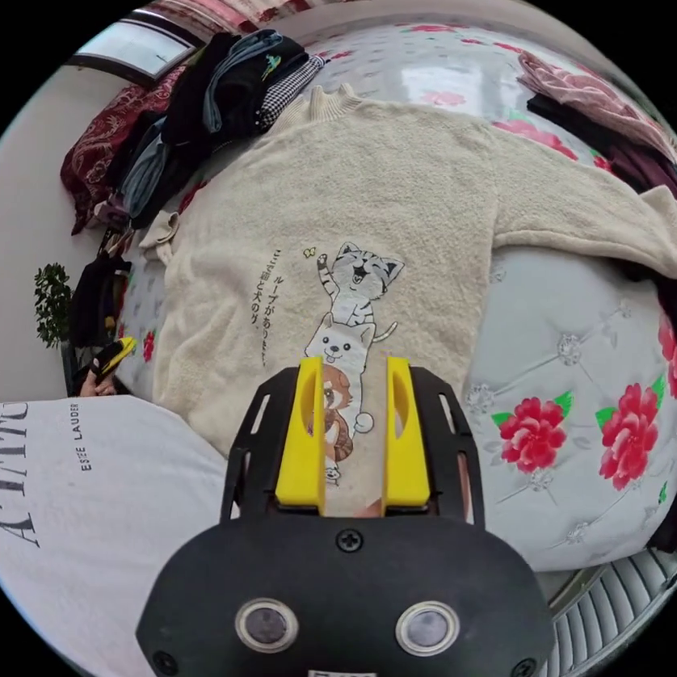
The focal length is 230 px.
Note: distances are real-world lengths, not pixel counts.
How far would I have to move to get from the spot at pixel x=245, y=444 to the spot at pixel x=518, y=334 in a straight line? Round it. About 26 cm
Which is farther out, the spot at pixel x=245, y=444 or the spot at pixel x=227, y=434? The spot at pixel x=227, y=434
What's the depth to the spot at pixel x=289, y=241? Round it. About 31 cm
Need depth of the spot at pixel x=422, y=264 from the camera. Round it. About 23 cm
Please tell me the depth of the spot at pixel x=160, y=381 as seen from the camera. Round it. About 41 cm
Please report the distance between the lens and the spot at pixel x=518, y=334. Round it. About 20 cm
